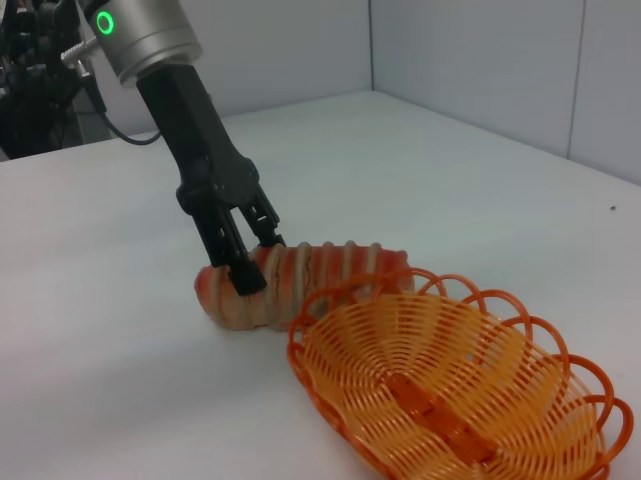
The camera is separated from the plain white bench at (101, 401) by 358 millimeters.
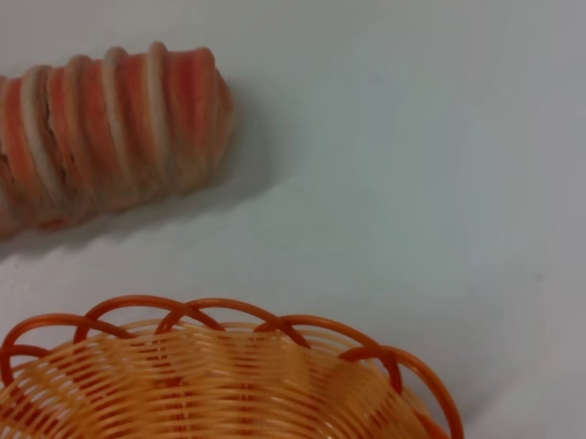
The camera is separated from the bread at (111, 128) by 206 millimeters.
